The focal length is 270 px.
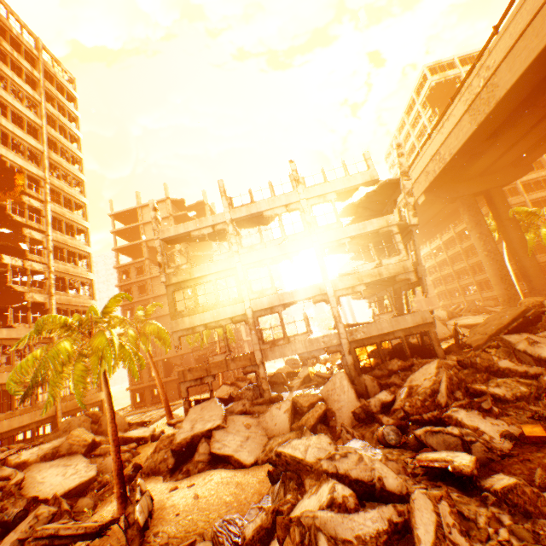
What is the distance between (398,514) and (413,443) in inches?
172

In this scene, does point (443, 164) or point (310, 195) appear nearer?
point (310, 195)

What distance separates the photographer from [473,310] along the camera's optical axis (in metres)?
34.1

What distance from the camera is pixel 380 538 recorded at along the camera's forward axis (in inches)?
163

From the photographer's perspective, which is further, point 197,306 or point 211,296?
point 211,296

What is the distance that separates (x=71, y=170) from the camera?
2986 centimetres

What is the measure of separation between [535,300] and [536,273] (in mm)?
14667

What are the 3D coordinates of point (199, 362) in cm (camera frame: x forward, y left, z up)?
(4053, 1096, -1324)

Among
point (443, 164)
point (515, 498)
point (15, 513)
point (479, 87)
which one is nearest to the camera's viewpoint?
point (515, 498)

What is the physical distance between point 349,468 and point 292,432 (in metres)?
6.80

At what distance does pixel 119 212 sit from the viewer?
45.5 meters

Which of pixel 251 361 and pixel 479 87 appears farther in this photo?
pixel 479 87

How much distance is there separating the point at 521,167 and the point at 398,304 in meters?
23.2

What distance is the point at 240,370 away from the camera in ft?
140

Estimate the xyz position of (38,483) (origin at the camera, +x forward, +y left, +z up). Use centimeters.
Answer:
(1307, 1121, -1007)

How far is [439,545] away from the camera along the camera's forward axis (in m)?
3.54

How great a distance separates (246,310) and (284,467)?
9745mm

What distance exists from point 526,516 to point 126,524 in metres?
9.52

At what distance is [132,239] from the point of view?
48844mm

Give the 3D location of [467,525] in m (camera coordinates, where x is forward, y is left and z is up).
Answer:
(4.61, -3.29, -4.26)

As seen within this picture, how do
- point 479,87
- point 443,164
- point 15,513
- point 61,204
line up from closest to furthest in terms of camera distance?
point 15,513, point 479,87, point 443,164, point 61,204

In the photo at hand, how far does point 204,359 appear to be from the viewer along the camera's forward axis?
140 ft

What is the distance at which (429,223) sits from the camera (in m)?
41.7
